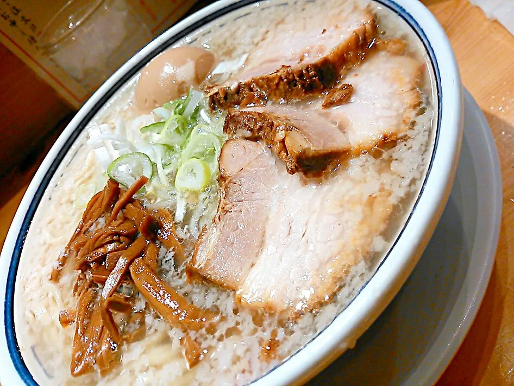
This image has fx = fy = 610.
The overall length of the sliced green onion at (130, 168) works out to 23 mm.
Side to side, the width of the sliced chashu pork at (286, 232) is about 70 mm.
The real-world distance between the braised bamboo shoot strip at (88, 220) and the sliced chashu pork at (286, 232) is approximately 99 mm.
